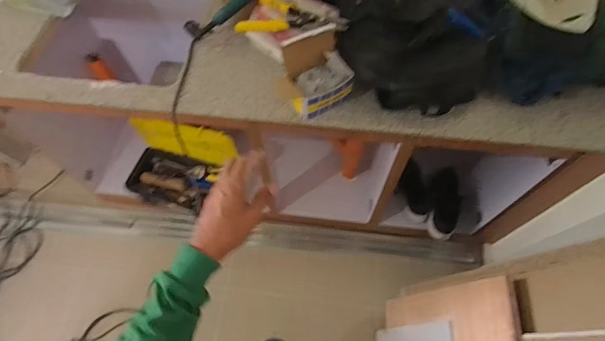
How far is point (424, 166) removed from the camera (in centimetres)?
136.1

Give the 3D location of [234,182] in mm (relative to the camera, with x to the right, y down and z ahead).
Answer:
(-97, 16, 513)

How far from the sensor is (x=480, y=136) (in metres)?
0.791

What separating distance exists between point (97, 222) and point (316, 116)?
4.669 ft

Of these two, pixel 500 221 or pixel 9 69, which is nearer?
pixel 9 69

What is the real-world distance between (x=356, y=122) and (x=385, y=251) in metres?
0.855

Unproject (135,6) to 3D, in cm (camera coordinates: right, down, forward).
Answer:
(-62.9, -61.6, 131.8)

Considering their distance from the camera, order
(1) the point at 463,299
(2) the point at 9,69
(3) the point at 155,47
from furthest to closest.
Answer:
(3) the point at 155,47, (1) the point at 463,299, (2) the point at 9,69

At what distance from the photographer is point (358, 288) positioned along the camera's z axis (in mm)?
1496

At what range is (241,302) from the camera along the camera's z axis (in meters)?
1.440

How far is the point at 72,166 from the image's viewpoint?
5.800 feet

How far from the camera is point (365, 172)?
1498 millimetres

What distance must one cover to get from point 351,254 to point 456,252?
0.407 metres

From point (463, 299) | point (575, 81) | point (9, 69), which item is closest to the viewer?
point (575, 81)

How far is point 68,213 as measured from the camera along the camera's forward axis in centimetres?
165.8

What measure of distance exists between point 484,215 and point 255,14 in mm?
1034

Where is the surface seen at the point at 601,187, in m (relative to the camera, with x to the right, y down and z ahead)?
(0.713, 0.039, 0.878)

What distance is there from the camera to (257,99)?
2.745ft

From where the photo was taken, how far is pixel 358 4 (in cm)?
82.7

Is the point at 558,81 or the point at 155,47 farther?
the point at 155,47

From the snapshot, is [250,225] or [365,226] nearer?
[250,225]

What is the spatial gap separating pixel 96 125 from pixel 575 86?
186.1cm

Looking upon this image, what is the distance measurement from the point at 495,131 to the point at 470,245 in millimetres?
754
